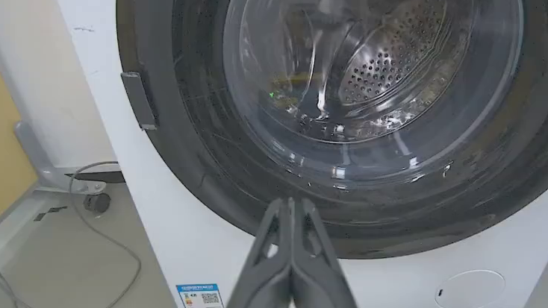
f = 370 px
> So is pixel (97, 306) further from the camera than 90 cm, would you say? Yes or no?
no
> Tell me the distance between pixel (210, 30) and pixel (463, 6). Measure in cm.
I get 26.5 cm.
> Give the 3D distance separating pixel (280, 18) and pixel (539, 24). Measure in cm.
About 25.1 cm.
